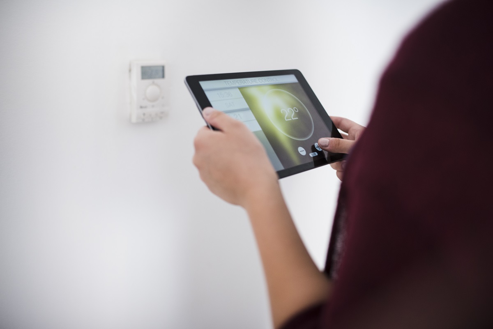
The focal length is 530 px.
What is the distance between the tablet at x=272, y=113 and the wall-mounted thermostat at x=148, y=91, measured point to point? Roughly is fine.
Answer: 23 cm
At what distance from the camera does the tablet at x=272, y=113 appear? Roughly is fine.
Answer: 88 cm
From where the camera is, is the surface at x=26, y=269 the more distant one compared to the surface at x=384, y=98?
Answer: Yes
